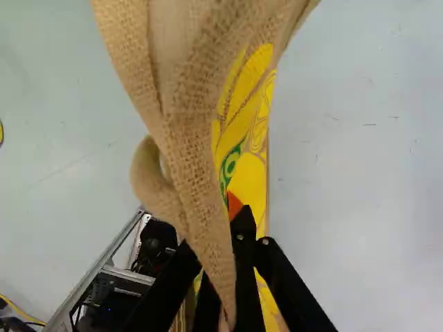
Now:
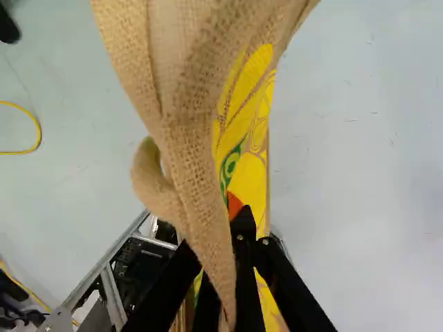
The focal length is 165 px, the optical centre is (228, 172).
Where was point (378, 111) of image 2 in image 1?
[398, 115]
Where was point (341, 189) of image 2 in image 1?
[349, 200]
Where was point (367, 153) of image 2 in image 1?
[381, 162]
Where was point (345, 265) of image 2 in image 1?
[345, 276]
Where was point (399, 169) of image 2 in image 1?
[412, 180]
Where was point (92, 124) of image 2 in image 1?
[61, 119]
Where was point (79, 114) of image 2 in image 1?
[45, 107]
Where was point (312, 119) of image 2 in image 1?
[323, 121]
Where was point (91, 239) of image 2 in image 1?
[69, 249]
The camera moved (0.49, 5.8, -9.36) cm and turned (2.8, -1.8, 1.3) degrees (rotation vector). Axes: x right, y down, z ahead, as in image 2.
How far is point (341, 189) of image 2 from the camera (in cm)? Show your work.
In image 1: (349, 200)
Lens distortion: small
With the camera's turn undone = (349, 200) rotated by (-2.8, 1.8, -1.3) degrees = (359, 206)
Shift in x = 359 − 341 = 18 px
Pixels from centre = 359 − 228 = 131 px
Depth = (focal length × move right − pixels from centre × move ahead) / shift = (165 × 0.49 − 131 × (-9.36)) / 18 = (80.85 − (-1226.16)) / 18 = 1307.01 / 18 = 72.6 cm
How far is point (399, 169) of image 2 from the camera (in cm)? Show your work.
In image 1: (412, 180)
Lens distortion: too large to triangulate
Depth by eye ≈ 69.0 cm
